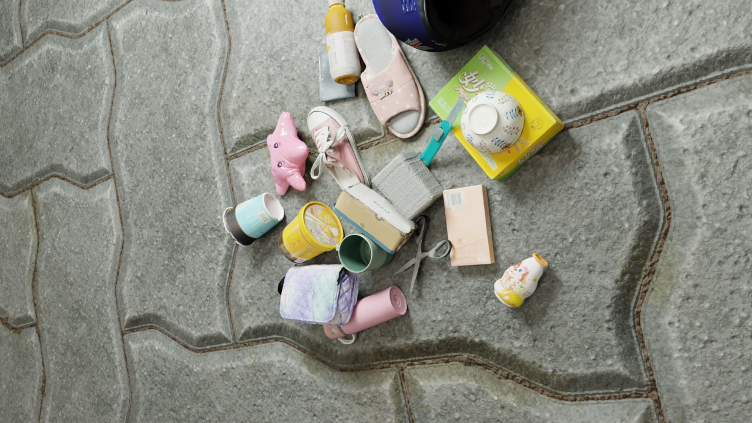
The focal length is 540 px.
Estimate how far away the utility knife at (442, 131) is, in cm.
106.0
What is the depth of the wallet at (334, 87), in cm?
124.4
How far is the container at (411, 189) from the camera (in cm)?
110.7
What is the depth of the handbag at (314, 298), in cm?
121.2
